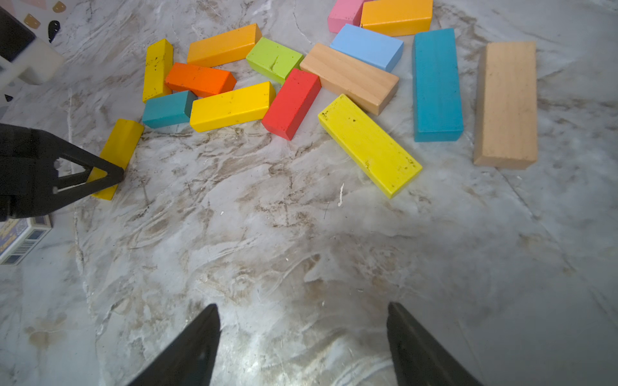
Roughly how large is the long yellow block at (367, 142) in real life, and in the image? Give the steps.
True size ~ 8.8 cm
Opposite edges: (330, 104), (406, 183)
Apparent size = sqrt((406 - 330)**2 + (183 - 104)**2) = 110 px
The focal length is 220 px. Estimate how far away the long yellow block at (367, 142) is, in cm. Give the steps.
Depth = focal length * true size / apparent size = 220 * 8.8 / 110 = 17.6 cm
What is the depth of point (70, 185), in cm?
22.8
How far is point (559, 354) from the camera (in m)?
0.12
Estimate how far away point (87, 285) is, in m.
0.22
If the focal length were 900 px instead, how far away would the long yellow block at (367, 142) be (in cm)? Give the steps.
Depth = focal length * true size / apparent size = 900 * 8.8 / 110 = 72.0 cm
